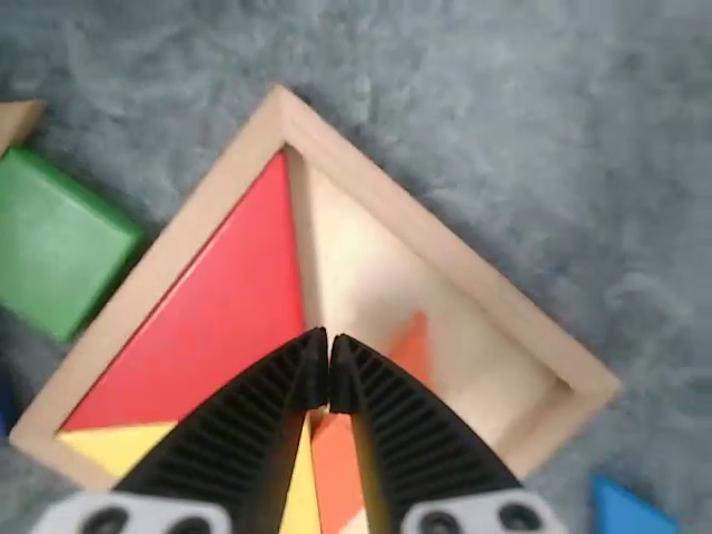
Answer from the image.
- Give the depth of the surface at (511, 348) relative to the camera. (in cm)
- Approx. 14.5cm
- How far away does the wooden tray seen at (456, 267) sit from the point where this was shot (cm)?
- Approx. 13.3cm
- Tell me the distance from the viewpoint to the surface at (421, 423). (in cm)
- Approx. 9.5cm
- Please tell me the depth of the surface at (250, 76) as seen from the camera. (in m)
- Approx. 0.126m
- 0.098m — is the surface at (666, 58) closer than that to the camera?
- No
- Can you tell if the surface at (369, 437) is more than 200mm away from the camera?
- No
